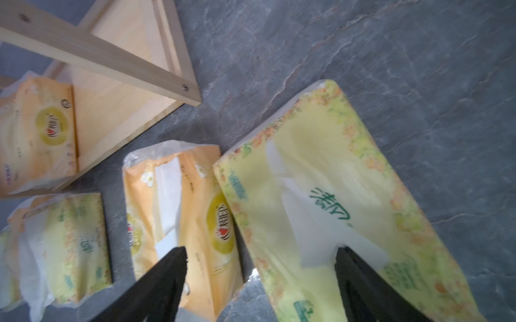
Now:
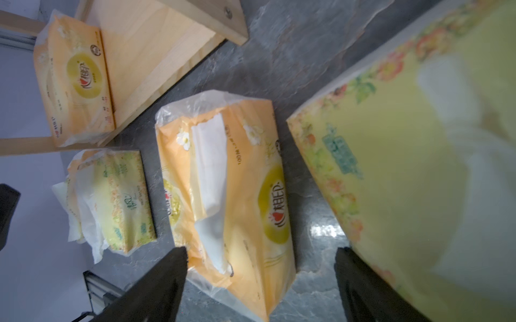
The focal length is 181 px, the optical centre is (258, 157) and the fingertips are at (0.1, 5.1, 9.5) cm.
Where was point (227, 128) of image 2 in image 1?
[183, 167]
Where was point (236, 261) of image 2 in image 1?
[190, 275]
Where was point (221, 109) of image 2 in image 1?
[178, 153]
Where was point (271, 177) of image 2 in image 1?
[216, 201]
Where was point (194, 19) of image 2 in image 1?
[156, 92]
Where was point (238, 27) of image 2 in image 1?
[193, 96]
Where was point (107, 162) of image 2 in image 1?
[65, 205]
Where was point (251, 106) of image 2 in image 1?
[202, 150]
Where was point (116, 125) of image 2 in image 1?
[79, 169]
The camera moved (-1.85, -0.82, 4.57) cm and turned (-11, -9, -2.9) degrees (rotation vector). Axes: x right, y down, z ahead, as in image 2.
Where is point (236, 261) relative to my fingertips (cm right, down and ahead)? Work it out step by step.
Match in image 1: (190, 275)
Lens distortion: small
Without the rotation = (190, 275) rotated by (11, 9, 2.9) degrees = (221, 224)
Disparity in y = 224 - 261 = -37 px
Pixels from centre = 224 - 157 = 67 px
Depth = (focal length * move down - pixels from centre * move ahead) / disparity = (181 * (-0.82) - 67 * 4.57) / (-37) = (-148.42 - 306.19) / (-37) = -454.61 / (-37) = 12.3 cm
Right of the camera ~ -1.5 cm
Down from the camera ~ 6.6 cm
From the fingertips = (right, down, depth) - fingertips = (-1.5, 6.6, 12.3) - (0.1, 5.1, 9.5) = (-1.6, 1.5, 2.8) cm
Between the fingers? no
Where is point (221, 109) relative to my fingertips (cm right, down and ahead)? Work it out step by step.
Match in image 1: (178, 153)
Lens distortion: small, but non-square pixels can throw off triangulation
Depth ~ 9.7 cm
Right of the camera ~ -2.0 cm
Down from the camera ~ -2.4 cm
From the fingertips = (right, down, depth) - fingertips = (-2.0, -2.4, 9.7) - (0.1, 5.1, 9.5) = (-2.1, -7.5, 0.2) cm
Between the fingers? no
